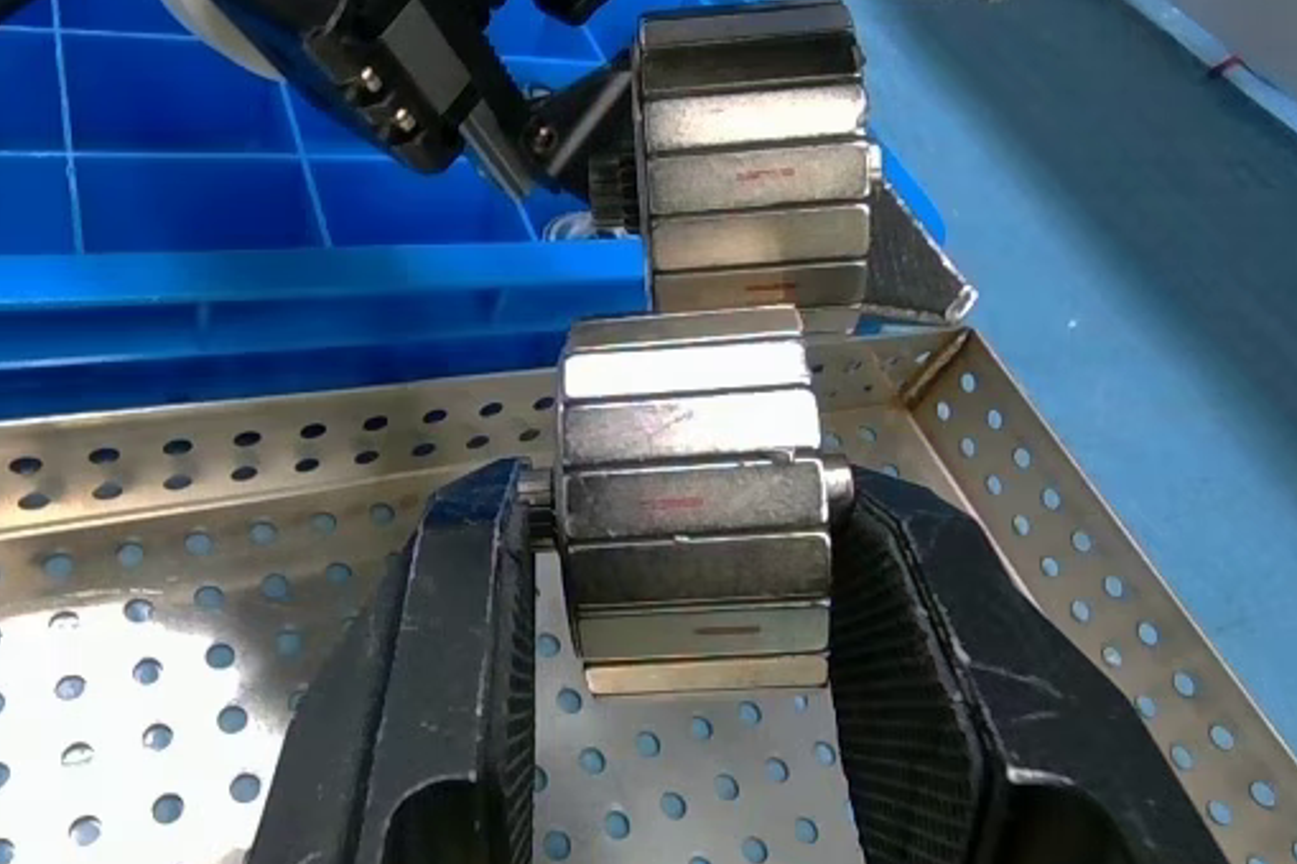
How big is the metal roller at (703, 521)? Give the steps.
Real size: about 3.3 cm
Endpoints: (693, 315), (711, 687)
Apparent size = sqrt((711 - 693)^2 + (687 - 315)^2) = 372 px
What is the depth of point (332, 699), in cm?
6.7
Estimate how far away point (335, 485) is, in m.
0.252
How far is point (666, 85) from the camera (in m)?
0.094
